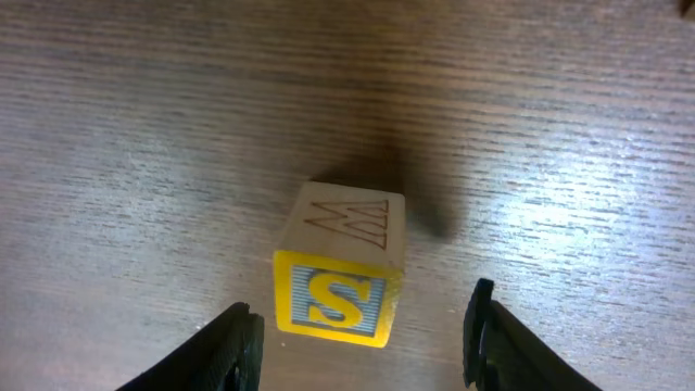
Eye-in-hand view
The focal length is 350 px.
| max dimension of the wooden block near (x=341, y=250) | 41 millimeters |
